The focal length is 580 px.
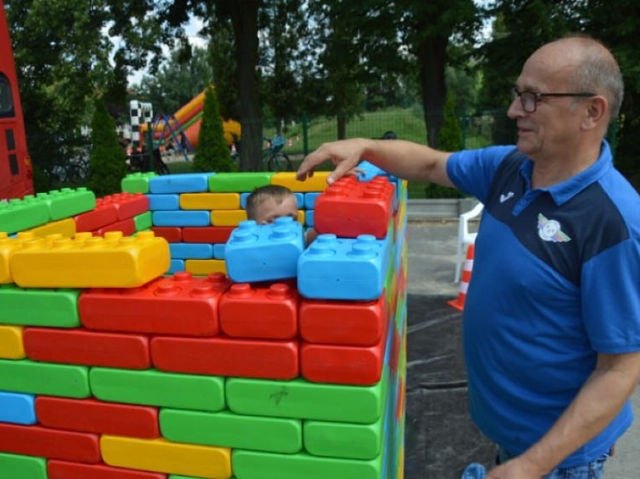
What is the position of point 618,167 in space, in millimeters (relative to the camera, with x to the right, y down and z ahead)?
(7270, -1767, 14277)

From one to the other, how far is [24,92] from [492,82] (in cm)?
1726

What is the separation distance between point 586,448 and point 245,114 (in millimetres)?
14977

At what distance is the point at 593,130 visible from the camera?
4.78 feet

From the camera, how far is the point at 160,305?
153 cm

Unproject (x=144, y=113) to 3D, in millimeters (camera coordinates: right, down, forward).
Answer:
(-7644, -5482, 25129)

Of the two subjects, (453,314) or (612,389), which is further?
(453,314)

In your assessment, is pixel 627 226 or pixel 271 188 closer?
pixel 627 226

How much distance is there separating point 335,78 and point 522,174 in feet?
73.8

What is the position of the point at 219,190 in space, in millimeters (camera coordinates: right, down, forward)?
(-828, -400, 4747)

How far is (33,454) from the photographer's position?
5.86ft

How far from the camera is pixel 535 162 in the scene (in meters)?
1.62

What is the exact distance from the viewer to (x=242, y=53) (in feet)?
51.2

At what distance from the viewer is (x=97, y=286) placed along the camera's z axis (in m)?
1.57

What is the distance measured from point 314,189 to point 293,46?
67.1ft

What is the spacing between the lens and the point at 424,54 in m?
16.1

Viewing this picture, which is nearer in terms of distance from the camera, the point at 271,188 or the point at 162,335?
the point at 162,335

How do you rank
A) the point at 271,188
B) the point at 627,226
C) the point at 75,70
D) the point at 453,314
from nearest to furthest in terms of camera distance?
the point at 627,226 → the point at 271,188 → the point at 453,314 → the point at 75,70

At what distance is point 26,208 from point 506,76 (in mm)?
14471

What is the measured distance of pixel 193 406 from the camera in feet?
5.19

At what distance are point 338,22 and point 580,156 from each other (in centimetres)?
1602

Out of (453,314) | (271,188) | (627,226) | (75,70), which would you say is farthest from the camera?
(75,70)

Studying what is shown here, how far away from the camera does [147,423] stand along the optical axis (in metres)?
1.63
